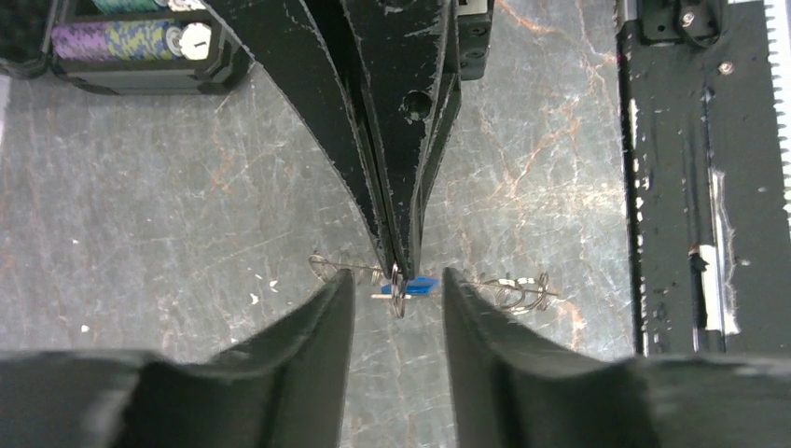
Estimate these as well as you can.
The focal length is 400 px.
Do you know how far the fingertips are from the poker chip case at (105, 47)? Around 0.430 m
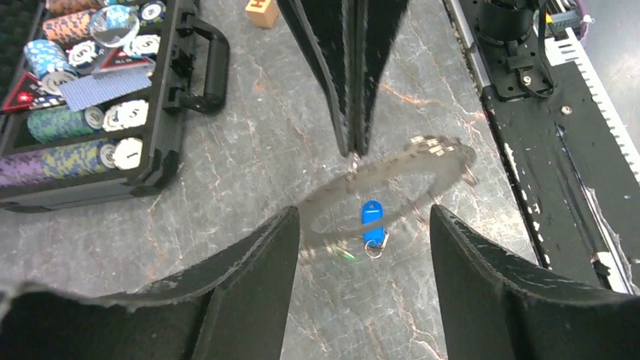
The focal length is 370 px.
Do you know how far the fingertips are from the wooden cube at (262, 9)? Around 0.444 m
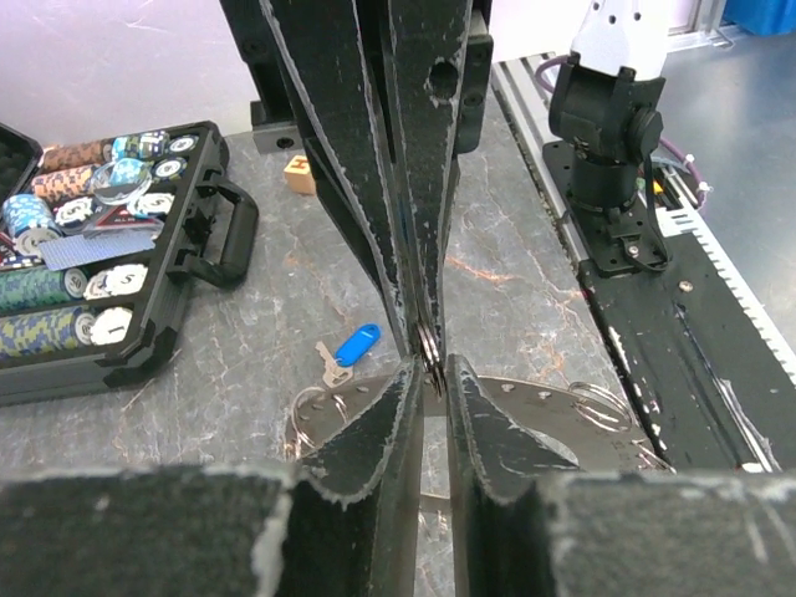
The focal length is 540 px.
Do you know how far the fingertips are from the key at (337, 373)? Around 0.319 m
